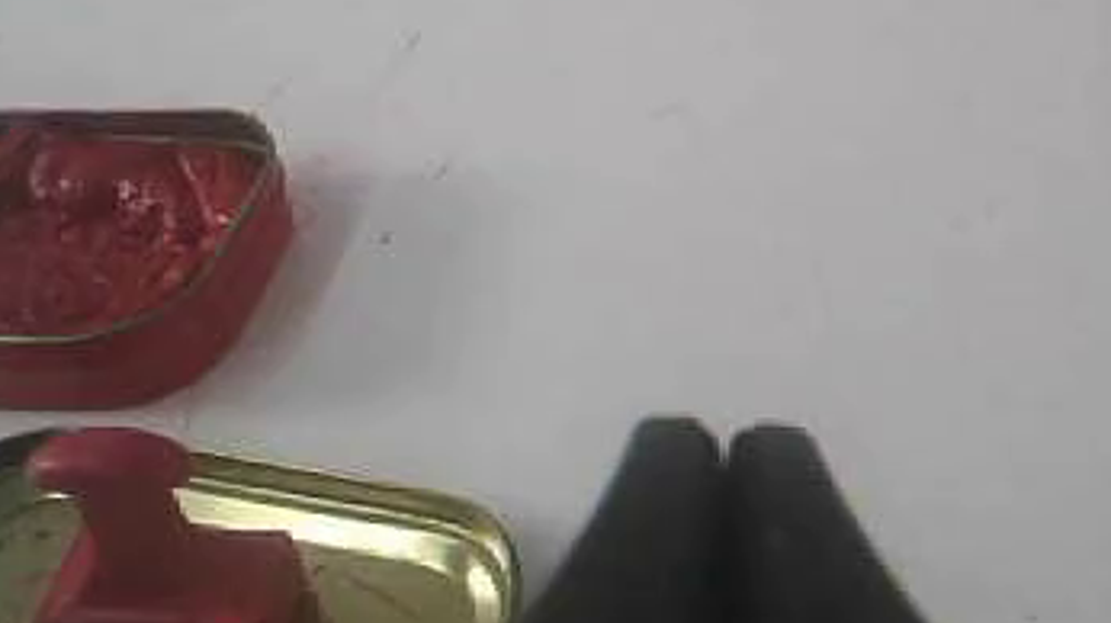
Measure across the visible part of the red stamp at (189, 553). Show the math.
Actual span: about 4.2 cm
Edge pixels: (65, 553), (297, 553)
Span in pixels = 297 - 65 = 232 px
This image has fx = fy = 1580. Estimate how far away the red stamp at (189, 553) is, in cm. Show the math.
Depth = focal length * actual span / span in pixels = 1580 * 4.2 / 232 = 28.6 cm
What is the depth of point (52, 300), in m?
0.361
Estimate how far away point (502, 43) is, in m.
0.435
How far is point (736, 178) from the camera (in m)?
0.379
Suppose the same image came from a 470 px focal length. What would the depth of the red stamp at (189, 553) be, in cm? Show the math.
Depth = focal length * actual span / span in pixels = 470 * 4.2 / 232 = 8.5 cm
